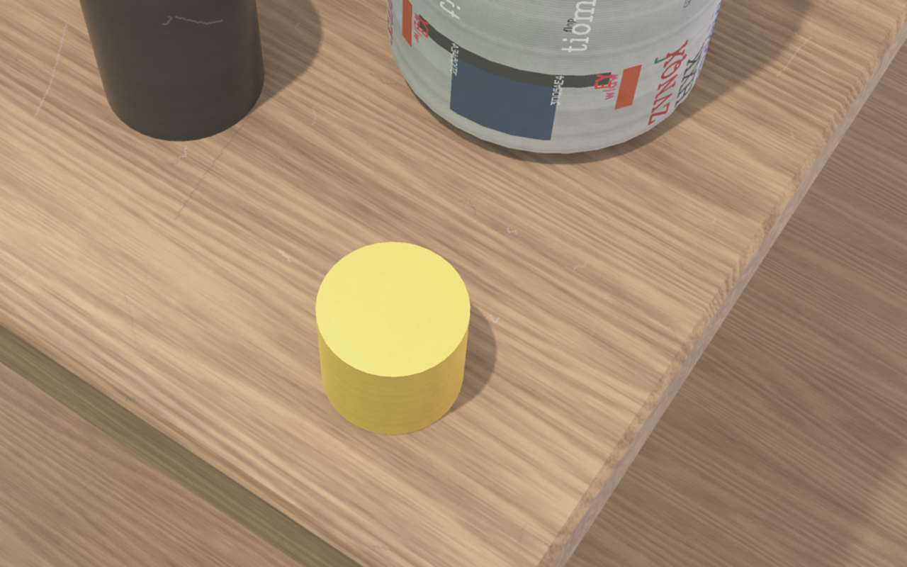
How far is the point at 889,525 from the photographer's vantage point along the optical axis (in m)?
1.156

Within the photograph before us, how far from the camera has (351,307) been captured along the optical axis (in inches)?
10.16

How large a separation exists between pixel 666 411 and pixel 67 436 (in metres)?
0.507

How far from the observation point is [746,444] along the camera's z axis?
1.188 m

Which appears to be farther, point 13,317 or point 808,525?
point 808,525

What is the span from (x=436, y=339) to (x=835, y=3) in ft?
0.479

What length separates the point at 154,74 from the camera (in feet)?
0.940

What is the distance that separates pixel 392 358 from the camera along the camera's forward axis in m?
0.253

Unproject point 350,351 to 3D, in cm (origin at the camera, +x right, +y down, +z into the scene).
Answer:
(-1.9, 1.2, 25.3)

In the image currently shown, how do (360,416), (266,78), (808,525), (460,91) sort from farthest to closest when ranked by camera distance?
(808,525) > (266,78) > (460,91) > (360,416)

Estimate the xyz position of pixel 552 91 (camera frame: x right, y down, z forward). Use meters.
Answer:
(0.020, -0.039, 0.283)

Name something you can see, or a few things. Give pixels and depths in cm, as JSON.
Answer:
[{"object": "cap", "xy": [392, 337], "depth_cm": 25.5}]

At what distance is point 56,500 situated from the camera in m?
1.137

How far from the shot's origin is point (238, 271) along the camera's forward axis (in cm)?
29.1

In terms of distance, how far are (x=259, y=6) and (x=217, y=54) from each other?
1.72 inches

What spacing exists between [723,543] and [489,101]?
91.2 cm

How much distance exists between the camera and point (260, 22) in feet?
1.065

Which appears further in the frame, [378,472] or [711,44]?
[711,44]
